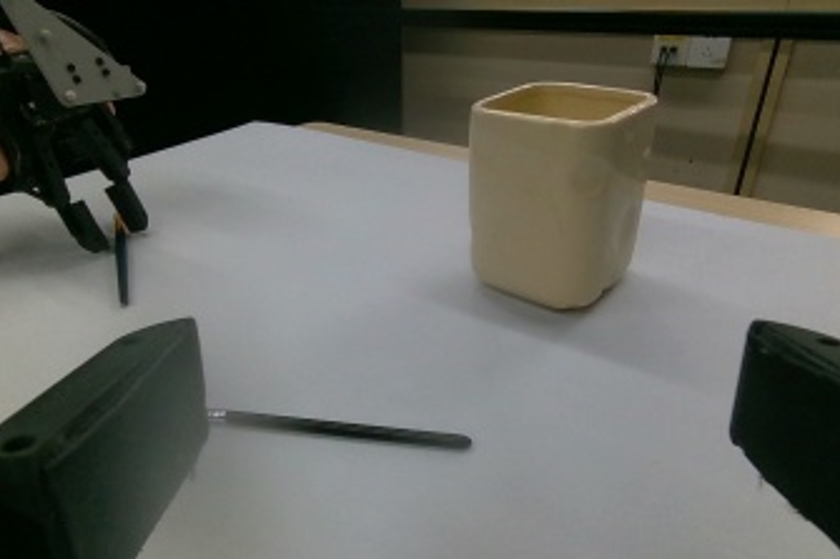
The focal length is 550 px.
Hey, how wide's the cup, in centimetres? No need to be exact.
9 centimeters
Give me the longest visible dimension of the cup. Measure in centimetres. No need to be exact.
14 centimeters
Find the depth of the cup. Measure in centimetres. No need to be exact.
26 centimeters
